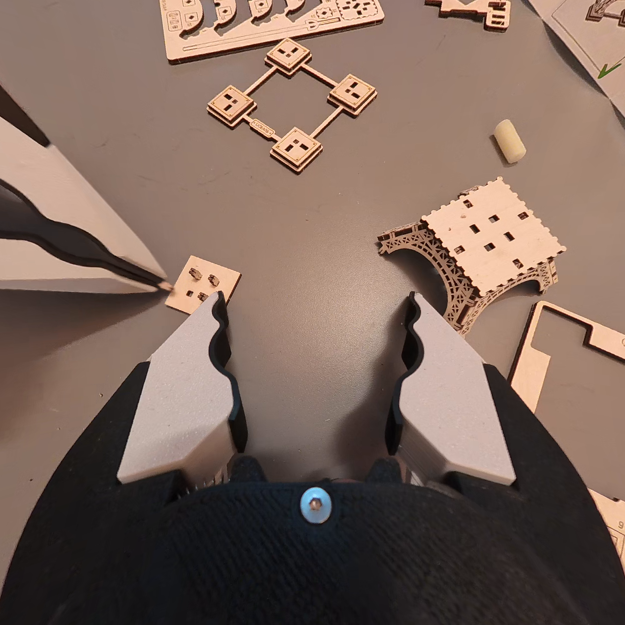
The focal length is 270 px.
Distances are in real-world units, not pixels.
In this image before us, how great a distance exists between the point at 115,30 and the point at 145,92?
0.07 meters

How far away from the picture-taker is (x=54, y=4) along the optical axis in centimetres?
23.0

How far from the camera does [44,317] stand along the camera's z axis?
15.5 cm

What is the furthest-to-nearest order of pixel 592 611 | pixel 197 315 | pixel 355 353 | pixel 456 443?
pixel 355 353 → pixel 197 315 → pixel 456 443 → pixel 592 611

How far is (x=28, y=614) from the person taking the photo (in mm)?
41

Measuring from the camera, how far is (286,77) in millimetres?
198

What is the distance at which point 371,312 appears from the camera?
0.15m

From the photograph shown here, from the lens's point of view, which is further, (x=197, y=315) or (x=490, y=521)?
(x=197, y=315)

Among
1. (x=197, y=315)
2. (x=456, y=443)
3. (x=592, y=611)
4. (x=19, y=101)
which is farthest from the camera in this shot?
(x=19, y=101)

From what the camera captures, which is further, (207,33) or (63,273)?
(207,33)

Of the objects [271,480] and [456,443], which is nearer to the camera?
[456,443]

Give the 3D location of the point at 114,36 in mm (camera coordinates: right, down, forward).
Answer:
(-153, -214, 217)

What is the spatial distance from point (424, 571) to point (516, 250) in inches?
5.12

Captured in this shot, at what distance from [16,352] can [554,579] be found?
22.8cm

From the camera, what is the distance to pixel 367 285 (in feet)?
0.50

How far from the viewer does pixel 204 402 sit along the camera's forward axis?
0.241 ft

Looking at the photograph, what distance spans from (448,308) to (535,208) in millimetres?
94

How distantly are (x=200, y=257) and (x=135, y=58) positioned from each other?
178 mm

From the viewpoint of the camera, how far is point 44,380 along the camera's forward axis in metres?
0.15

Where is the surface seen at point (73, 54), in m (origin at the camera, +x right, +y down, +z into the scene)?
(-0.181, -0.195, 0.213)

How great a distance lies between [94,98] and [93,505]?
26.6 cm

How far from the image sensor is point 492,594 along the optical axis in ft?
0.13

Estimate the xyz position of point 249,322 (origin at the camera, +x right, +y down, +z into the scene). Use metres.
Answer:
(-0.035, 0.006, 0.150)
